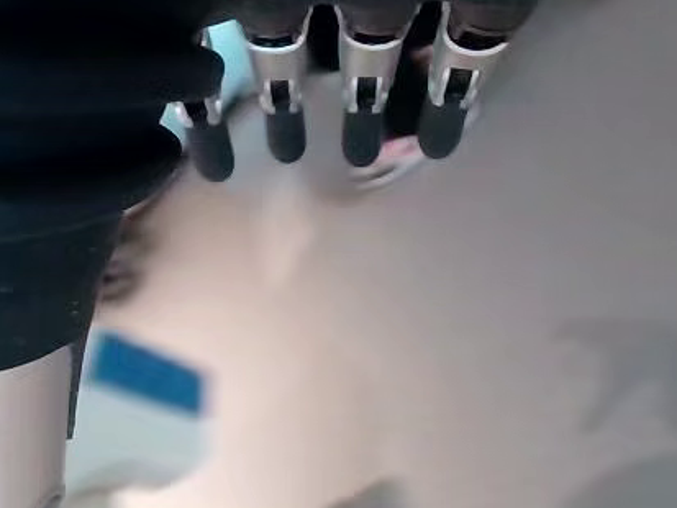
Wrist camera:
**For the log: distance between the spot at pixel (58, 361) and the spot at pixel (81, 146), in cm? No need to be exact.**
Around 4 centimetres.

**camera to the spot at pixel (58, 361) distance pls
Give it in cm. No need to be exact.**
Close to 9 centimetres.

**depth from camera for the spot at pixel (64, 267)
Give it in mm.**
Roughly 73 millimetres.

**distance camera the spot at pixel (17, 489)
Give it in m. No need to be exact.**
It's 0.10 metres away.

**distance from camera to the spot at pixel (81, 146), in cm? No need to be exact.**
Approximately 6 centimetres.

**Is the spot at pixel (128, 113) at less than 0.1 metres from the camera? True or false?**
true

